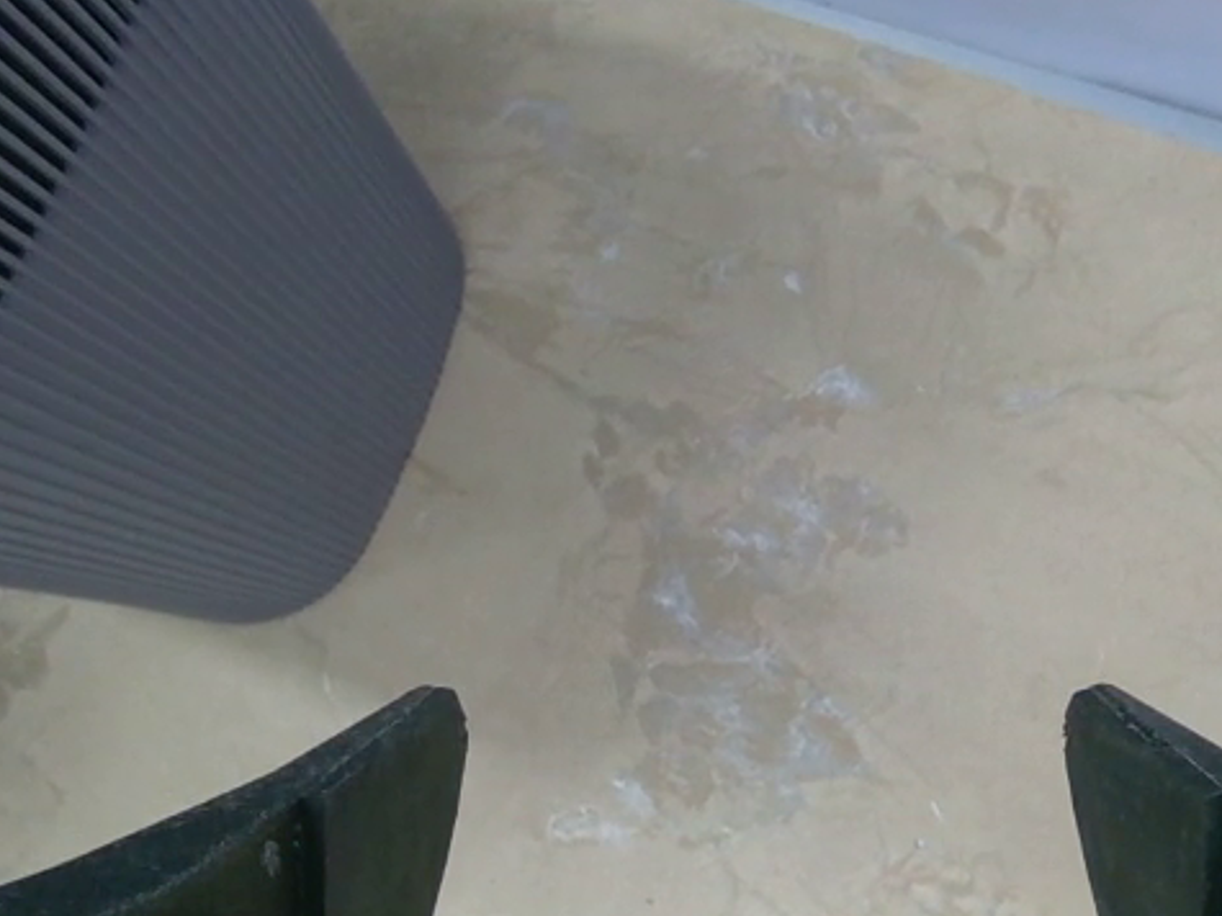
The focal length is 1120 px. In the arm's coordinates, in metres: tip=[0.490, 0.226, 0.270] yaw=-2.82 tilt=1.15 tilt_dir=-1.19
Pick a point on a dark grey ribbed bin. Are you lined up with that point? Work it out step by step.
Dark grey ribbed bin: at (68, 279)
Where the gripper would land if it went straight down: (869, 812)
Error right in the picture ≈ -0.173 m
Error up in the picture ≈ 0.113 m
Picture right, in the arm's axes = (cos(yaw), sin(yaw)) = (cos(-2.82), sin(-2.82)) = (-0.949, -0.316)
Picture up, in the arm's axes = (-sin(yaw), cos(yaw)) = (0.316, -0.949)
Move = error right × picture right + error up × picture up = -0.173 × (-0.949, -0.316) + 0.113 × (0.316, -0.949) = (0.200, -0.053) m
Target = tip + move = (0.490, 0.226) + (0.200, -0.053) = (0.690, 0.173) m
Length of the move = √(0.200² + (-0.053)²) = 0.207 m
Lined up (within 0.02 m)? 0.207 ≥ 0.02, so no
